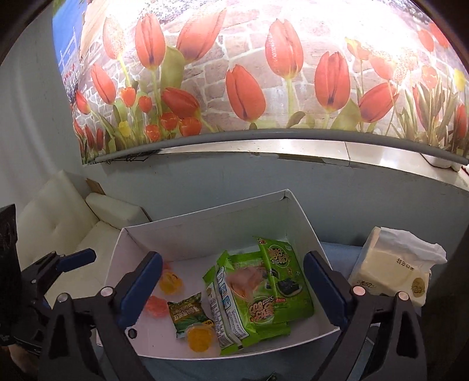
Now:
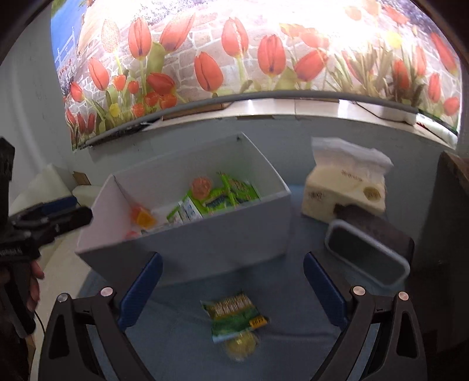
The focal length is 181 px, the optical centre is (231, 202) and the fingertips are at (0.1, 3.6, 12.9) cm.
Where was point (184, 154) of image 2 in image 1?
[213, 214]
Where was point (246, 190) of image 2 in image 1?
[287, 261]
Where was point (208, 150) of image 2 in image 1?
[245, 210]
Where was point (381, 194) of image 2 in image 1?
[426, 286]
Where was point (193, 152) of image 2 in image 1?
[225, 212]
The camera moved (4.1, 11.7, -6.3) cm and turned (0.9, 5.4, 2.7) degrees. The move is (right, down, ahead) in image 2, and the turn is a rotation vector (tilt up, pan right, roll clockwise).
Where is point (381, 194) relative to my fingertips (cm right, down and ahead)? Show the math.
Match in image 1: (426, 286)
Lens distortion: too large to triangulate
Depth by eye ≈ 19.8 cm
Right of the camera ≈ 22.3 cm
Down from the camera ≈ -1.2 cm
Offset = (right, down, depth) - fingertips = (22.3, -1.2, 19.8) - (0.1, 3.6, 12.9) = (22.2, -4.8, 6.9) cm
Between the fingers? no
